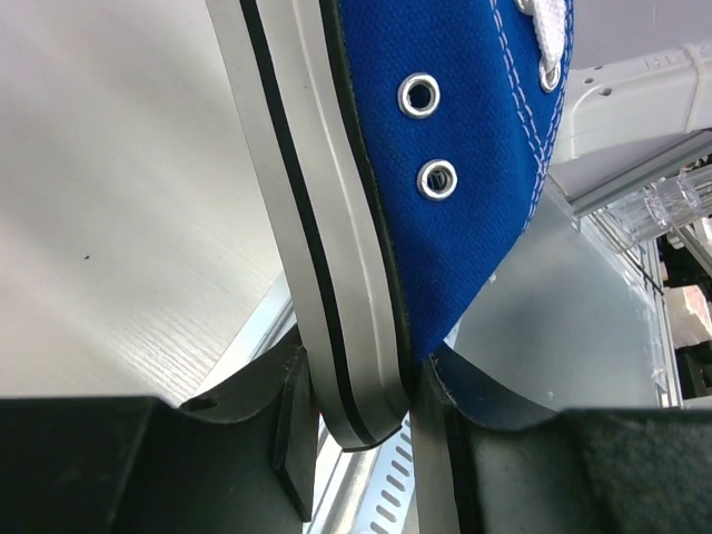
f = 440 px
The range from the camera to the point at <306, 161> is 0.087 meters.
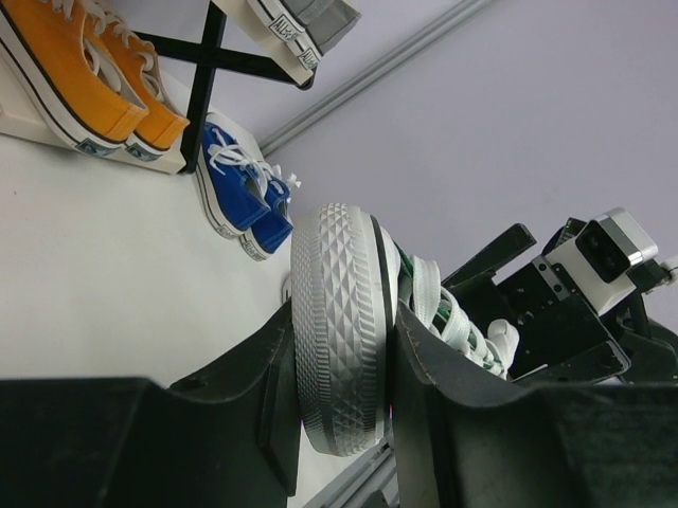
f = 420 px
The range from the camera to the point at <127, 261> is 0.404 meters.
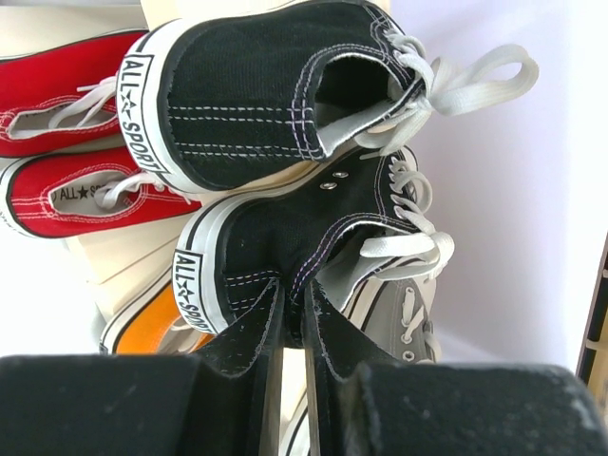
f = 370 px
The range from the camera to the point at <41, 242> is 0.324 meters.
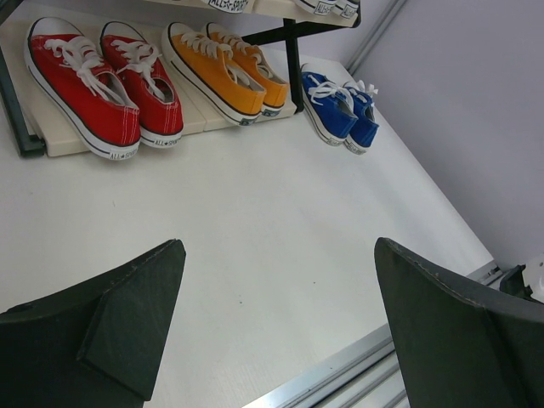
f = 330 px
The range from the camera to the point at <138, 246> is 0.396 meters.
